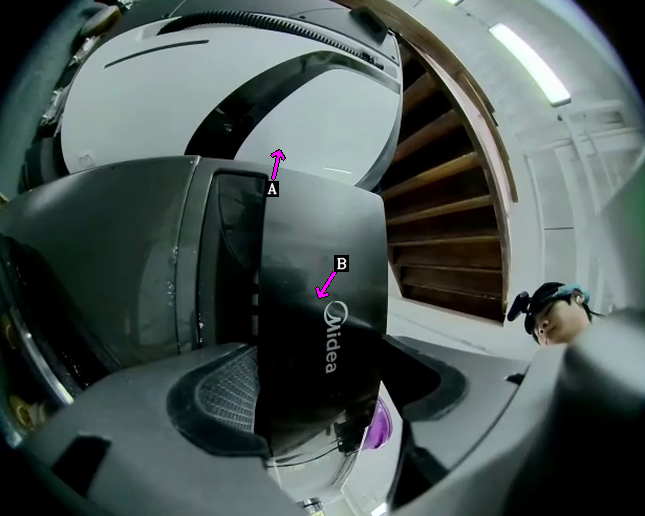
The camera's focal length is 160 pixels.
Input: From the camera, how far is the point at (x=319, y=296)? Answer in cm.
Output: 8.6
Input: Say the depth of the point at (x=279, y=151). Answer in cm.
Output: 26.2
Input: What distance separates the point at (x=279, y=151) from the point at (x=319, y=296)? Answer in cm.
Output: 29.4
